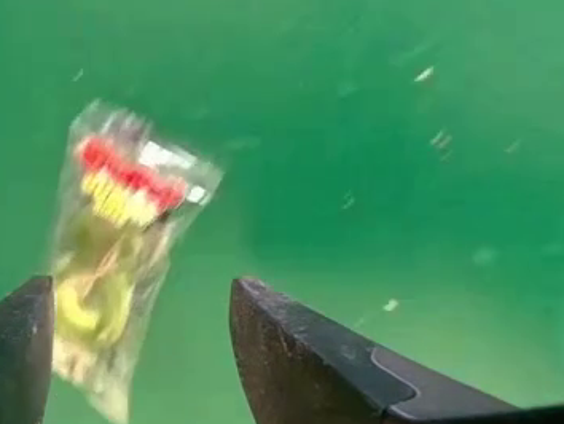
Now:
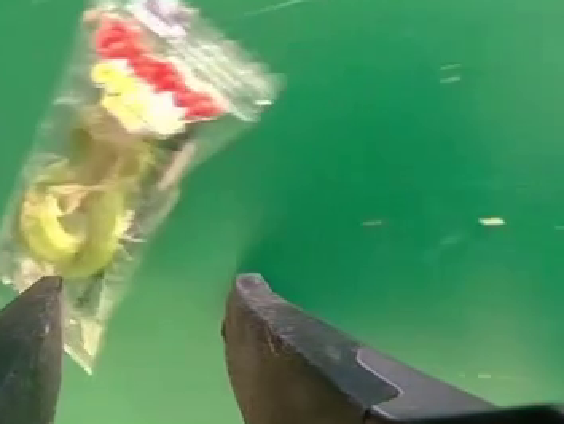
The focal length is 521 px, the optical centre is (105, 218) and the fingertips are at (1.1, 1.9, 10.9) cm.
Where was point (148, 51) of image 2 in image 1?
[121, 162]
